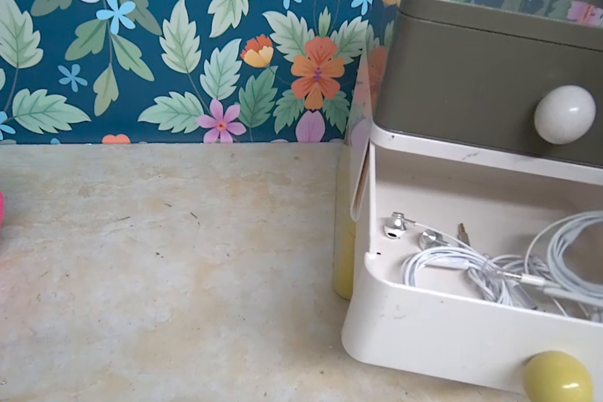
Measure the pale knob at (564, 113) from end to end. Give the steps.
True size ≈ 2.8 cm
Edge pixels: (552, 89), (577, 138)
Size in pixels = sqrt((577 - 552)^2 + (138 - 89)^2) = 55 px
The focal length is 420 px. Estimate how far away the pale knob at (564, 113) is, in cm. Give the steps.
Distance from the camera = focal length * true size / size in pixels = 420 * 2.8 / 55 = 21.4 cm
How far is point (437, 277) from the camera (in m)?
0.27
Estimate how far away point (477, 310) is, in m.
0.19
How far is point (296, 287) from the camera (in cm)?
36.4
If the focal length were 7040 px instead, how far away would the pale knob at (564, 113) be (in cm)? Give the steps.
Distance from the camera = focal length * true size / size in pixels = 7040 * 2.8 / 55 = 358.4 cm
